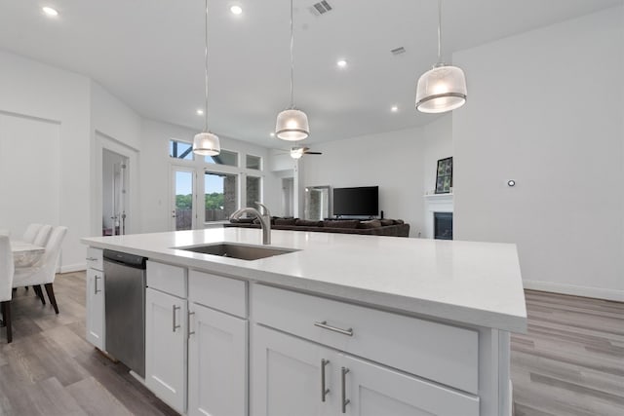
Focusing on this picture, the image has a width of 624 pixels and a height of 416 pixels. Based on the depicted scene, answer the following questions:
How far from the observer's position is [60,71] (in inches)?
172

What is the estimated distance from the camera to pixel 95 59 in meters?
4.11

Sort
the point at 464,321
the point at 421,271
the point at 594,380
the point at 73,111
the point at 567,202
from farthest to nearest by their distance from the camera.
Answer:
the point at 73,111
the point at 567,202
the point at 594,380
the point at 421,271
the point at 464,321

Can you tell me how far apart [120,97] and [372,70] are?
4.76 metres

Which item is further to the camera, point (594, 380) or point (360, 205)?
point (360, 205)

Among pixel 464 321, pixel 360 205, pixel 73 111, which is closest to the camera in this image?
pixel 464 321

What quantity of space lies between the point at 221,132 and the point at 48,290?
19.2 ft

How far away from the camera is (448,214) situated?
6.27m

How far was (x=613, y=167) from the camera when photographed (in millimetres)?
3113

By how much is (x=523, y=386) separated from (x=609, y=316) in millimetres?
1849

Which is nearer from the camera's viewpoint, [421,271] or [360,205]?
[421,271]

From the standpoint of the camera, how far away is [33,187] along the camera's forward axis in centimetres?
420

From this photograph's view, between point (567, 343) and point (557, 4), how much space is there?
11.1ft

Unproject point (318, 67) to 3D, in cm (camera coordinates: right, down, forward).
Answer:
(10, -213, 436)

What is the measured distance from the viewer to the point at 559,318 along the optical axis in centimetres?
268

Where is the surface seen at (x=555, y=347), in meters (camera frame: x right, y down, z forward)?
(1.82, 1.04, 2.14)

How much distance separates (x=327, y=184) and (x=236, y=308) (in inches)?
317

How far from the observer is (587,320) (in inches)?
103

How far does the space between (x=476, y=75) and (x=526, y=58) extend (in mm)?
538

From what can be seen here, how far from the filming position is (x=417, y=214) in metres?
7.48

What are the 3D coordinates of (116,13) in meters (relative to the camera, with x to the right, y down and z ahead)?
(-2.14, -2.13, 3.14)

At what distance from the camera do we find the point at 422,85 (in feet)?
5.88

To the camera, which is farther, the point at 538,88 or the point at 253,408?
the point at 538,88
